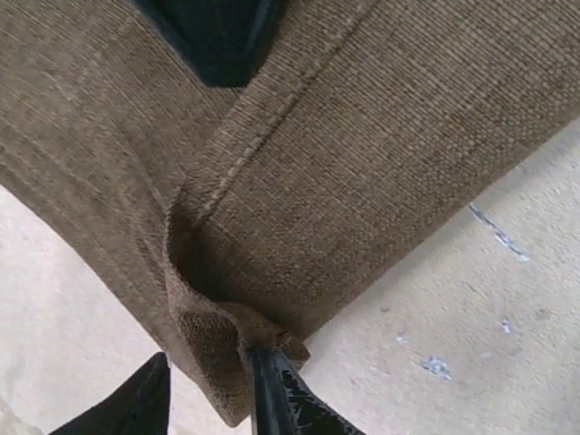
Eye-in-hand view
<question>whats the distance to the brown woven cloth napkin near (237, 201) from the gripper fingers
Measure in centimetres.</question>
<answer>4.2</answer>
